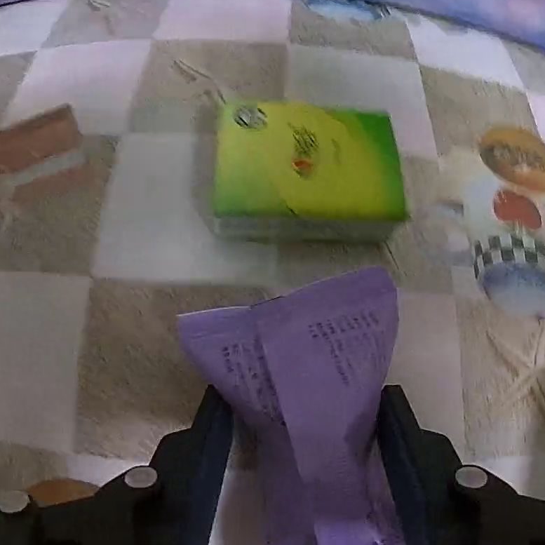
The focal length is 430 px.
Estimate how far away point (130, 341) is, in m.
0.136
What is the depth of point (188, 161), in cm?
16.0
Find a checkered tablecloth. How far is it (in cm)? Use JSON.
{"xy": [22, 339], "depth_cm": 13.0}
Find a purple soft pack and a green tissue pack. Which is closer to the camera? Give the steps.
Purple soft pack: at (303, 409), depth ≈ 10.4 cm
Green tissue pack: at (310, 174), depth ≈ 13.7 cm
Compare the depths: 10.4 < 13.7
Answer: purple soft pack
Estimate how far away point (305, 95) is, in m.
0.178
